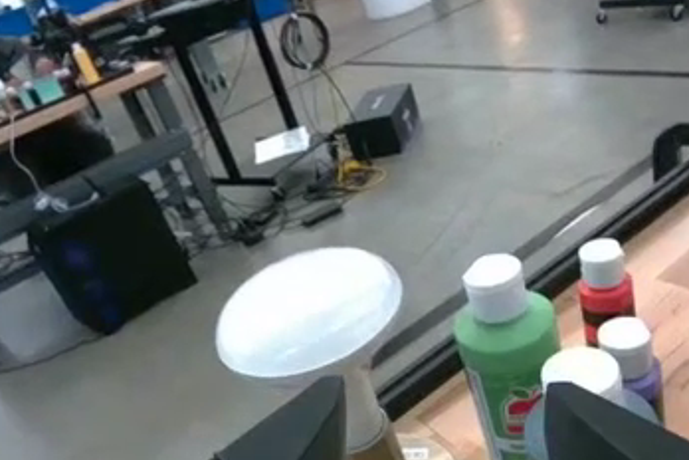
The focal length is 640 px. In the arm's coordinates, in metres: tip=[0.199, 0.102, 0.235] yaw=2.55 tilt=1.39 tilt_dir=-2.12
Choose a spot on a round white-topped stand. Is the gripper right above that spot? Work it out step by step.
Round white-topped stand: pixel (309, 314)
Going straight down, the gripper lands: below the image
Offset right in the image ≈ -0.065 m
Offset up in the image ≈ 0.171 m
Image right, in the arm's axes = (cos(yaw), sin(yaw)) = (cos(2.55), sin(2.55)) = (-0.830, 0.558)
Image up, in the arm's axes = (-sin(yaw), cos(yaw)) = (-0.558, -0.830)
Move = offset right * image right + offset up * image up = -0.065 * (-0.830, 0.558) + 0.171 * (-0.558, -0.830) = (-0.041, -0.178) m
New position = tip + move = (0.199, 0.102) + (-0.041, -0.178) = (0.158, -0.076) m
Distance to move = sqrt((-0.041)^2 + (-0.178)^2) = 0.183 m
Lined up (within 0.02 m)? 0.183 >= 0.02, so no
